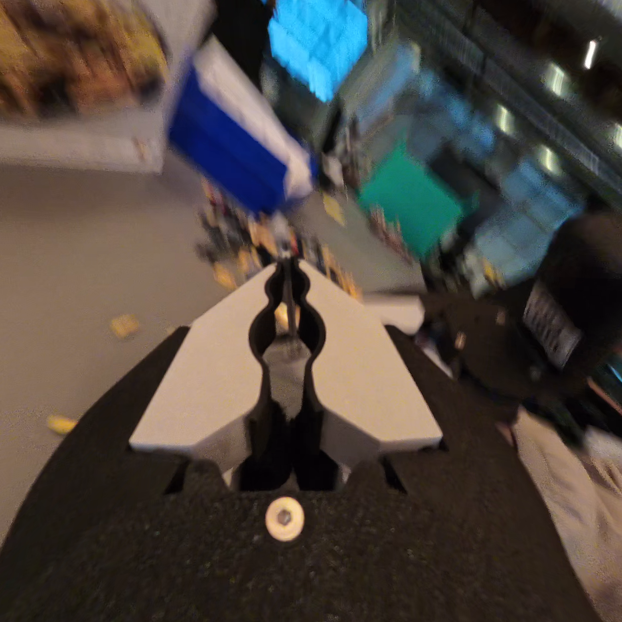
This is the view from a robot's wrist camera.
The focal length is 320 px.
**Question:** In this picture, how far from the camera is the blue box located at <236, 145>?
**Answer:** About 451mm.

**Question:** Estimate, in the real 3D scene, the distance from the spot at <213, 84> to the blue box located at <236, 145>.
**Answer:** About 211mm.

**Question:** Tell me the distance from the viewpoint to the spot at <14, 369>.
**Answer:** About 153mm.

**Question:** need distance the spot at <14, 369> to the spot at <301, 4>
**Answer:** About 5975mm.

